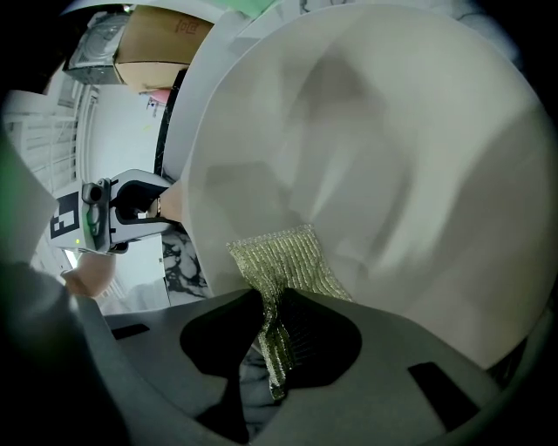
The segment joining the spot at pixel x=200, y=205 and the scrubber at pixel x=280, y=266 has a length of 0.101 m.
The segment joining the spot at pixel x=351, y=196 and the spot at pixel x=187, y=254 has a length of 0.206 m.
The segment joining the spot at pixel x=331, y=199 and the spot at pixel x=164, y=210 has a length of 0.205 m.
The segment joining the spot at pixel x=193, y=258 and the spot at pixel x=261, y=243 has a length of 0.103 m.
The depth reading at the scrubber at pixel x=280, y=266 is 0.109 m.
